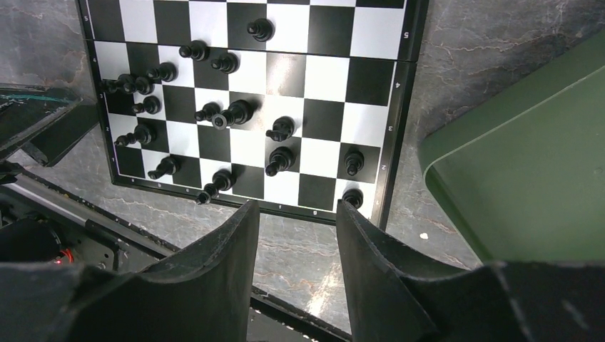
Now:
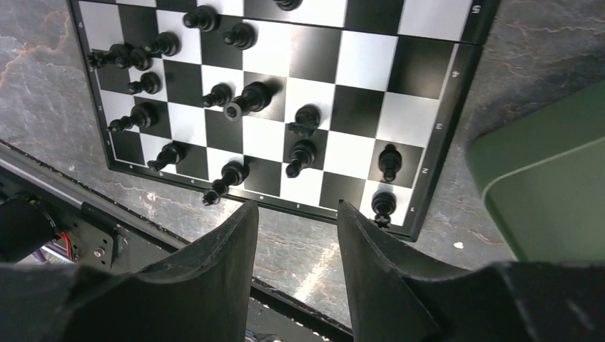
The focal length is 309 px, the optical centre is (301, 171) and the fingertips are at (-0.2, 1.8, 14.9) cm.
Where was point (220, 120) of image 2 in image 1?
[210, 134]
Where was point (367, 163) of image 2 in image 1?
[336, 164]
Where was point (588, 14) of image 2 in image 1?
[493, 36]
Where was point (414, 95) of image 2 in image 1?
[367, 104]
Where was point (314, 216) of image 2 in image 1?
[296, 215]
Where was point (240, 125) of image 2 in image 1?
[228, 137]
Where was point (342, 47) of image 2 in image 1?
[307, 68]
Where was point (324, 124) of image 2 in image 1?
[297, 132]
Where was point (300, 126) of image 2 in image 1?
[276, 132]
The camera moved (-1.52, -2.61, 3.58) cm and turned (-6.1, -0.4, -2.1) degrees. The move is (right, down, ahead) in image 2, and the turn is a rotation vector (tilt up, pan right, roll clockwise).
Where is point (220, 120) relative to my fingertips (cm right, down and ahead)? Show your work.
Match in image 1: (210, 134)
Lens distortion: small
Without the rotation = (210, 134) rotated by (6.1, 0.4, 2.1) degrees = (213, 97)
Disparity in y = 97 - 120 = -23 px
Pixels from centre = 97 - 171 = -74 px
Depth = (focal length * move down - pixels from centre * move ahead) / disparity = (309 * (-2.61) - (-74) * 3.58) / (-23) = (-806.49 - (-264.92)) / (-23) = -541.57 / (-23) = 23.5 cm
Right of the camera = (x - centre x) * depth / focal length = (220 - 301) * 23.5 / 309 = -6.2 cm
Down from the camera = (y - centre y) * depth / focal length = (120 - 171) * 23.5 / 309 = -3.9 cm
From the fingertips = (right, down, depth) - fingertips = (-6.2, -3.9, 23.5) - (-0.2, 1.8, 14.9) = (-6.0, -5.7, 8.6) cm
Is that point where the fingertips would close? no
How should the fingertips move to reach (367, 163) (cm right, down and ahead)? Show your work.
Match in image 1: (336, 164)
Lens distortion: small
Without the rotation = (336, 164) rotated by (6.1, 0.4, 2.1) degrees = (339, 132)
Disparity in y = 132 - 163 = -31 px
Pixels from centre = 132 - 171 = -39 px
Depth = (focal length * move down - pixels from centre * move ahead) / disparity = (309 * (-2.61) - (-39) * 3.58) / (-31) = (-806.49 - (-139.62)) / (-31) = -666.87 / (-31) = 21.5 cm
Right of the camera = (x - centre x) * depth / focal length = (367 - 301) * 21.5 / 309 = 4.6 cm
Down from the camera = (y - centre y) * depth / focal length = (163 - 171) * 21.5 / 309 = -0.6 cm
From the fingertips = (right, down, depth) - fingertips = (4.6, -0.6, 21.5) - (-0.2, 1.8, 14.9) = (4.8, -2.4, 6.6) cm
Is that point where the fingertips would close? no
